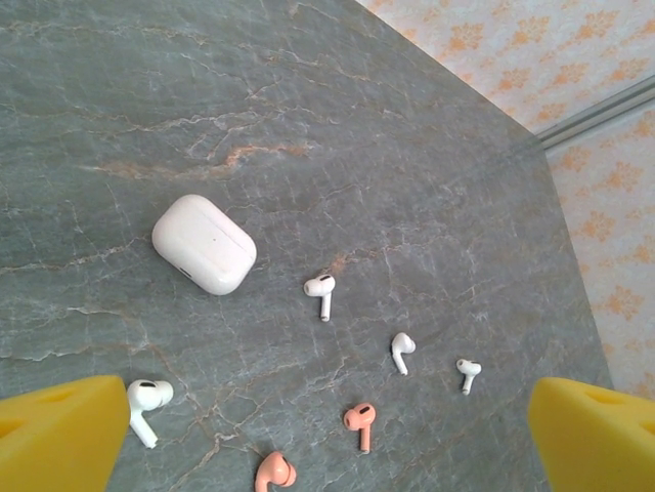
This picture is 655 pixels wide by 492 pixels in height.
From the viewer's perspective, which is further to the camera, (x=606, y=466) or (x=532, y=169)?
(x=532, y=169)

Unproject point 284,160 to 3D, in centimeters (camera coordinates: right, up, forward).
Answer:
(-3.1, 6.8, 31.9)

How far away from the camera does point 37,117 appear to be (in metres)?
0.214

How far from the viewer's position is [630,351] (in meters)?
0.653

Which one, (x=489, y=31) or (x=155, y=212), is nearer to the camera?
(x=155, y=212)

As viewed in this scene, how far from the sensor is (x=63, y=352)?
0.189 metres

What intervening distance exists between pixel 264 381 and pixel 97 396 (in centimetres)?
17.5

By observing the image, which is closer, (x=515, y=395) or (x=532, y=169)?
(x=515, y=395)

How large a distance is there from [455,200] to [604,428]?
43.1 centimetres

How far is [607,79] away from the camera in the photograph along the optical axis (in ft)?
2.223

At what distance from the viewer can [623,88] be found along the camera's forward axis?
699mm

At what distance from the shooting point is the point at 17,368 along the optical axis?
0.579 ft

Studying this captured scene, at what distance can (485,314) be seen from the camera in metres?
0.441

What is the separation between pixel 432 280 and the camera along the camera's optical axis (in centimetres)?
39.7

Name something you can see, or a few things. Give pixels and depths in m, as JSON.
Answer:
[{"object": "closed white case", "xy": [203, 244], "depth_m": 0.230}, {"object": "grey table", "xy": [358, 123], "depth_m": 0.401}]

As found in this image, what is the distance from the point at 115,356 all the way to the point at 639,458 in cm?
20.9

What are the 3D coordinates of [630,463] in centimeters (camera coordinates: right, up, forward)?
(5.1, -3.6, 6.6)

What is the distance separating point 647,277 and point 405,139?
51.5 cm
